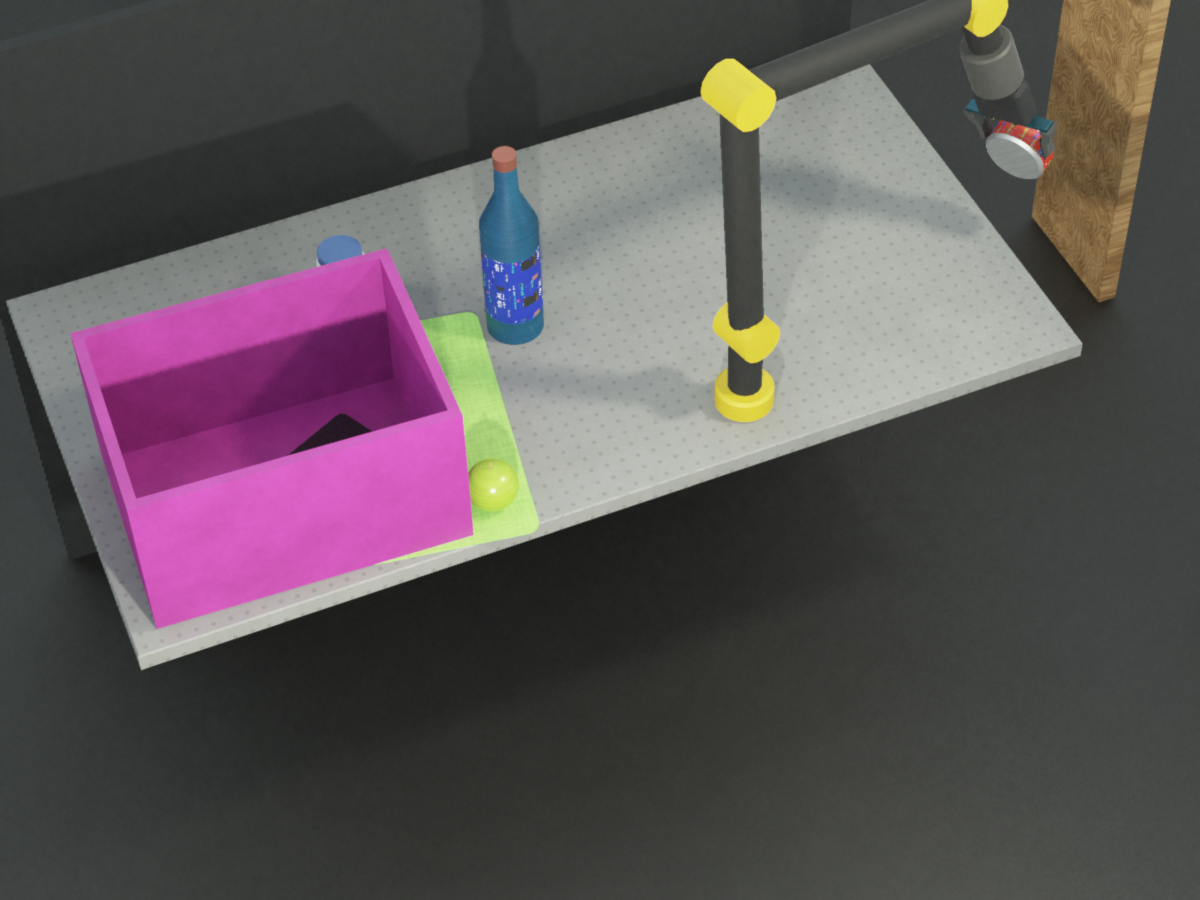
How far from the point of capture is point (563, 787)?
3.585 m

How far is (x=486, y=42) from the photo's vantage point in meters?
3.476

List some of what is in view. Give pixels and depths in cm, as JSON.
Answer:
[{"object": "can", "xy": [1017, 150], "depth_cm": 325.8}]

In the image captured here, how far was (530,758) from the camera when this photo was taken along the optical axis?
3.619 m

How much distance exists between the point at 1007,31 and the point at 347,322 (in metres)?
0.899

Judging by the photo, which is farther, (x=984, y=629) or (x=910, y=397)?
(x=984, y=629)

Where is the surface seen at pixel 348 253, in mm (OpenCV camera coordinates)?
(-325, -254, 3262)

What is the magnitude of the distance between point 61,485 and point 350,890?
771mm

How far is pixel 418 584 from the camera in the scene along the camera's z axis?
12.577 ft

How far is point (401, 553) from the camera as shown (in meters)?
3.078

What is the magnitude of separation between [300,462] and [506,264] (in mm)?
459

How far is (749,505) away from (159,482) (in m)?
1.092

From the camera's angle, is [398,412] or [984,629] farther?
[984,629]

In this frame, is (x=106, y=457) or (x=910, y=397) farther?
(x=910, y=397)

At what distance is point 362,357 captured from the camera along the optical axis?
3228 millimetres

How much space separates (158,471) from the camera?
3178mm

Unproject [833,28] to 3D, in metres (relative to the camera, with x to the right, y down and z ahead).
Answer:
(0.345, -0.622, 3.723)

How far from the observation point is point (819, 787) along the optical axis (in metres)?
3.576
